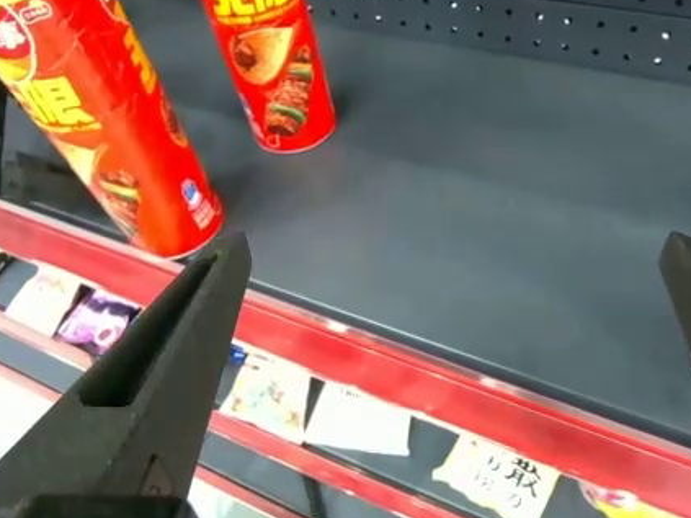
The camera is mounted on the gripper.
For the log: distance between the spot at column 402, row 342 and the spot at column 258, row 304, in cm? 9.4 cm.
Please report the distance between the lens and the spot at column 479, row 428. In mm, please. 288 mm.
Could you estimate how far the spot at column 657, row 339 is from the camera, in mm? 267 mm.
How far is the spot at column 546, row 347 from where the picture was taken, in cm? 27.7 cm.
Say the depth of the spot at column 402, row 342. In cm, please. 29.6 cm.
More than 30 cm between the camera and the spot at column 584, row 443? No.
